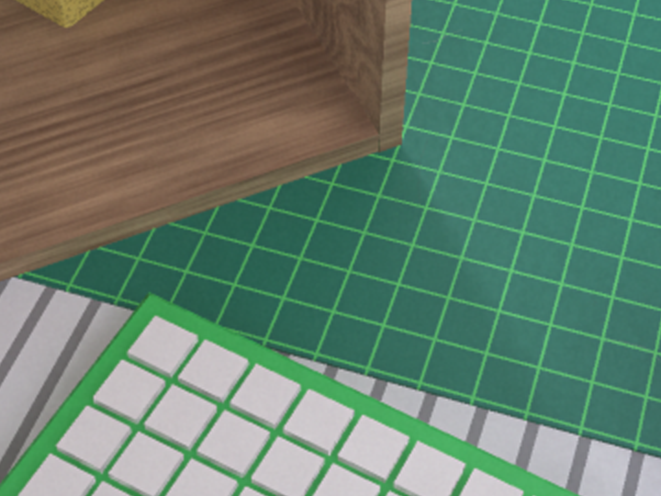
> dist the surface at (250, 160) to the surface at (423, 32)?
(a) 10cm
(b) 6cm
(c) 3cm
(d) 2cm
(a)
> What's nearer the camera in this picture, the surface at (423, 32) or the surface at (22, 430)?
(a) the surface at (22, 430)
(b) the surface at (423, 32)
(a)
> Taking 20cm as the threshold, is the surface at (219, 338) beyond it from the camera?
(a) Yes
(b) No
(a)
